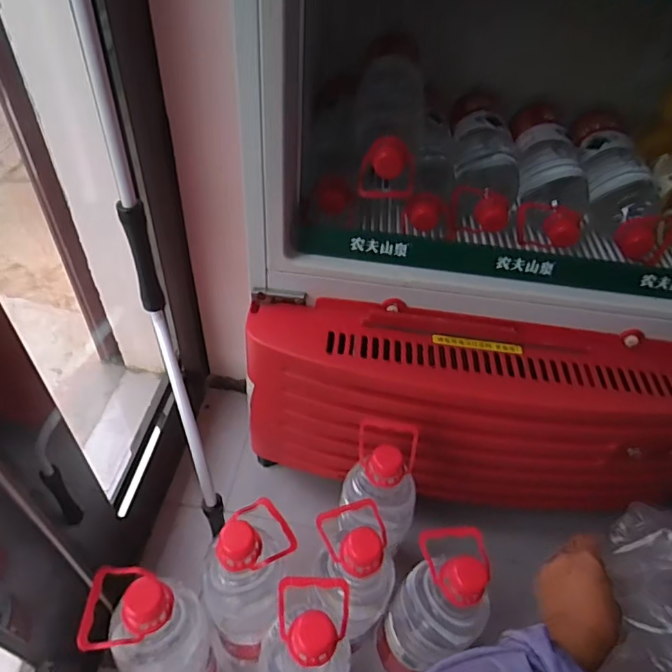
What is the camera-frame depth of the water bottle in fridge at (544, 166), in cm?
67.8
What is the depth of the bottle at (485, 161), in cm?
69.4
